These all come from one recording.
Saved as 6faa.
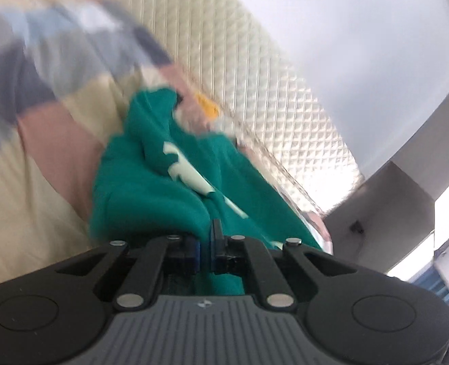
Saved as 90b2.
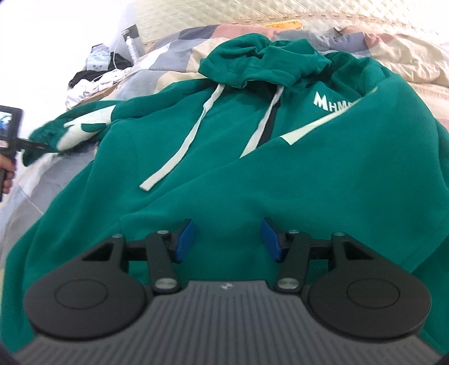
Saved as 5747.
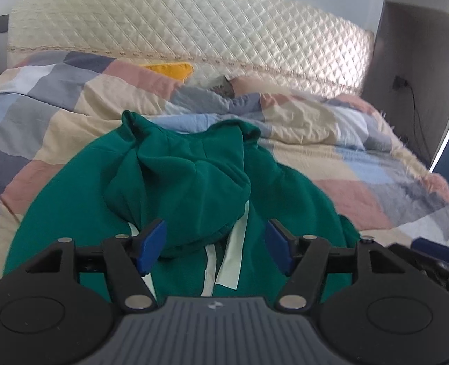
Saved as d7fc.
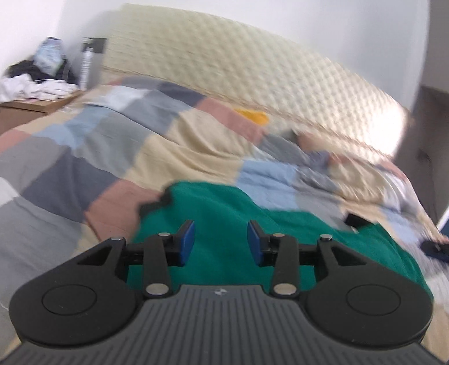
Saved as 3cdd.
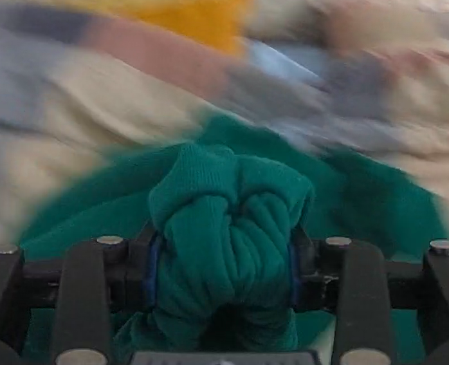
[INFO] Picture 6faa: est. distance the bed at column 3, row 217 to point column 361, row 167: 176 centimetres
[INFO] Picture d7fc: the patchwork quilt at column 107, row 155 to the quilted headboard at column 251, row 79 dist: 70 centimetres
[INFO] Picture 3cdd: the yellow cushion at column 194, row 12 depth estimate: 94 centimetres
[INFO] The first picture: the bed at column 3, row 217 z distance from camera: 19 centimetres
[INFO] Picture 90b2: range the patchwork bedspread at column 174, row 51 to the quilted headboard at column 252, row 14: 39 centimetres
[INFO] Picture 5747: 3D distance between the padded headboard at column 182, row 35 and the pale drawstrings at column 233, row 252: 91 centimetres
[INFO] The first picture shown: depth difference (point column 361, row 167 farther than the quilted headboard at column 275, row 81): 47 centimetres
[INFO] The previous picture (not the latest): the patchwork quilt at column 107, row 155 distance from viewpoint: 44 centimetres
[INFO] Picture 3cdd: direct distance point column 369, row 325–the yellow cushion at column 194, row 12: 95 centimetres
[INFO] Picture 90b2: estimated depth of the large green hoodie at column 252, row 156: 20 centimetres
